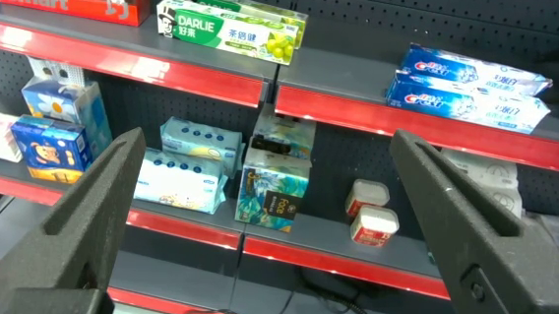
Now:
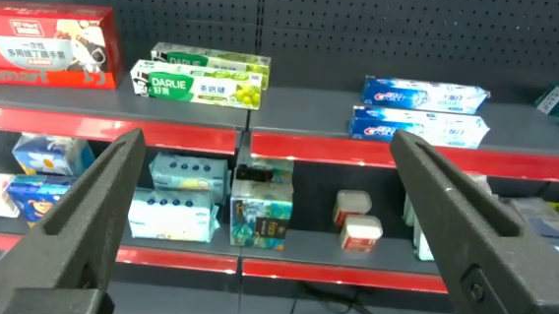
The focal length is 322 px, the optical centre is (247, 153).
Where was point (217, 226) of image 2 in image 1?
[223, 200]
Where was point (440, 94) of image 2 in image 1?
[491, 74]
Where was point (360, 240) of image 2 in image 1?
[374, 233]
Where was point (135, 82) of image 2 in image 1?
[160, 18]
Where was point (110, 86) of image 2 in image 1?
[133, 22]
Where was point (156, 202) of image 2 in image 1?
[163, 163]
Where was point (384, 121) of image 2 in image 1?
[430, 88]
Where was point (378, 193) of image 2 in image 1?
[397, 187]
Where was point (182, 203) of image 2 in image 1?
[190, 168]
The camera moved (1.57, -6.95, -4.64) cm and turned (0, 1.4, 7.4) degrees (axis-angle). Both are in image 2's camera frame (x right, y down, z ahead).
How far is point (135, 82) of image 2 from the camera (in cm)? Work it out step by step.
Same point in image 1: (160, 18)
Lens distortion: small
With the camera's turn undone = (160, 18) rotated by (0, -1.4, -7.4) degrees = (135, 30)
Parallax in y = 30 - 82 = -52 px
Pixels from centre = 30 - 153 = -123 px
Depth = (focal length × move down - pixels from centre × move ahead) / parallax = (322 × (-6.95) - (-123) × (-4.64)) / (-52) = (-2237.9 - 570.72) / (-52) = -2808.62 / (-52) = 54.0 cm
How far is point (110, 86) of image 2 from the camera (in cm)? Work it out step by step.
Same point in image 1: (133, 22)
Lens distortion: small
With the camera's turn undone = (133, 22) rotated by (0, -1.4, -7.4) degrees = (108, 37)
Parallax in y = 37 - 86 = -49 px
Pixels from centre = 37 - 153 = -116 px
Depth = (focal length × move down - pixels from centre × move ahead) / parallax = (322 × (-6.95) - (-116) × (-4.64)) / (-49) = (-2237.9 - 538.24) / (-49) = -2776.14 / (-49) = 56.7 cm
